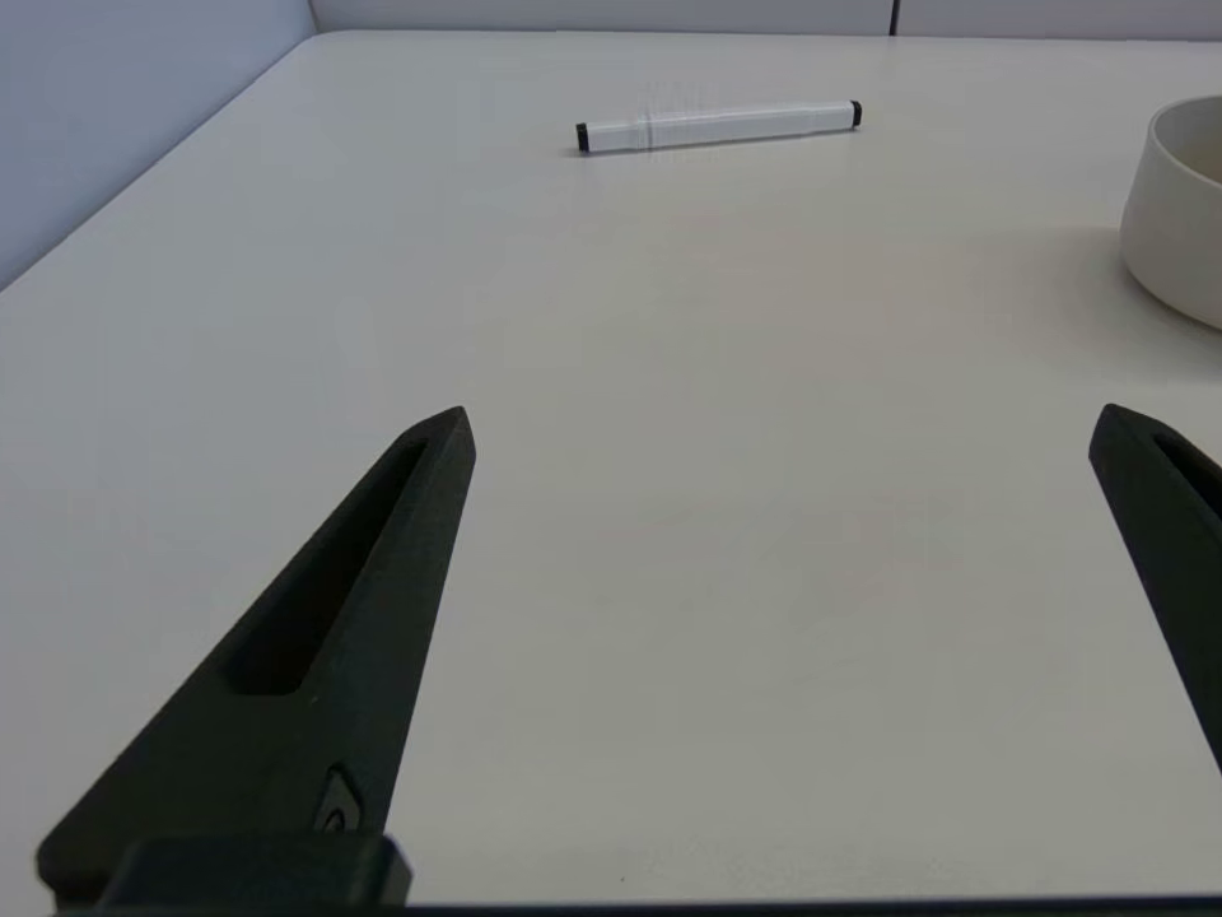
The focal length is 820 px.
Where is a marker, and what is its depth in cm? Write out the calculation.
Location: (653, 131)
Endpoints: (578, 138), (861, 113)
Size in pixels = √((861 - 578)² + (138 - 113)²) = 284 px
Real size ≈ 15.3 cm
Depth = focal length · real size / size in pixels = 820 · 15.3 / 284 = 44.2 cm
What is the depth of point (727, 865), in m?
0.168
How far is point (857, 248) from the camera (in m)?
0.355
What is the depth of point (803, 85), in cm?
50.1
